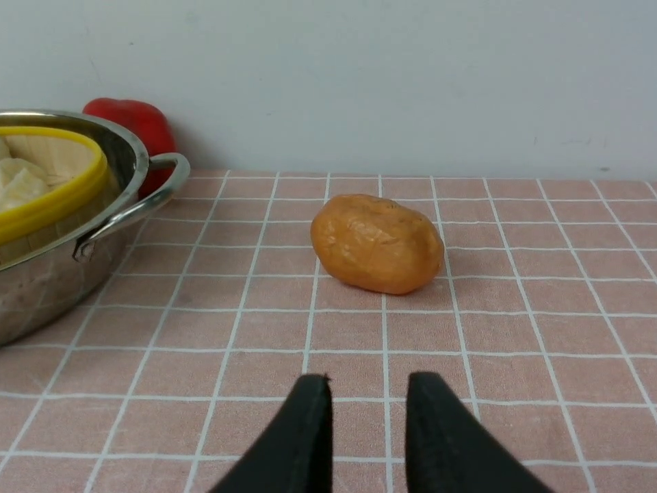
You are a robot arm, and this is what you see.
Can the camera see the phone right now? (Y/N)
N
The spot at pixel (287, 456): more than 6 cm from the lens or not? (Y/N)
Y
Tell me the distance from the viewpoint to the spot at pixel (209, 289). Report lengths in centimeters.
39.0
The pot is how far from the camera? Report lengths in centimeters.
31.2
